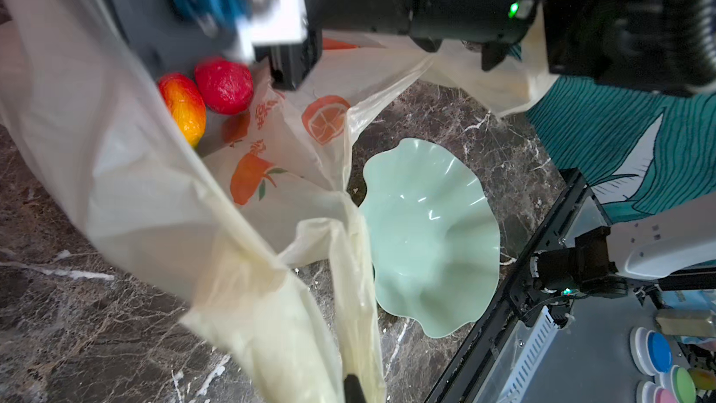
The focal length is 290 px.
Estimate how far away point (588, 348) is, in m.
0.54
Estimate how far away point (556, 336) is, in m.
0.50
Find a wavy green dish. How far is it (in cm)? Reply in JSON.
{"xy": [433, 226], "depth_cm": 42.7}
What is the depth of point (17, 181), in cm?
24.7
